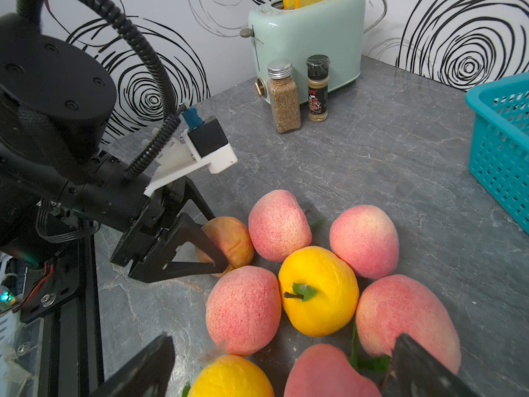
Q1. Camera frame question: should the TCP go up or down to point at the rosy peach @ x=327, y=374? Answer in JSON.
A1. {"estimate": "down"}

Q2. distance gripper fingertips→the yellow peach @ x=232, y=377, in cm? Answer in JSON.
A2. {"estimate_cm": 11.4}

Q3. The orange-blush peach @ x=232, y=237: left or right of the hand? Answer in JSON.
A3. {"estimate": "left"}

Q4. What's the lateral misalignment of the blushed peach @ x=405, y=313 relative to the jaws, in cm? Answer in JSON. Count left as positive.
A4. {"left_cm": -9.4}

Q5. Must the end effector translate rightward to align with the rosy peach @ x=327, y=374? Answer in JSON.
A5. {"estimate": true}

Q6. What distance along the pointing axis separates the jaws from the rosy peach @ x=327, y=374, in cm? Answer in JSON.
A6. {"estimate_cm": 3.1}

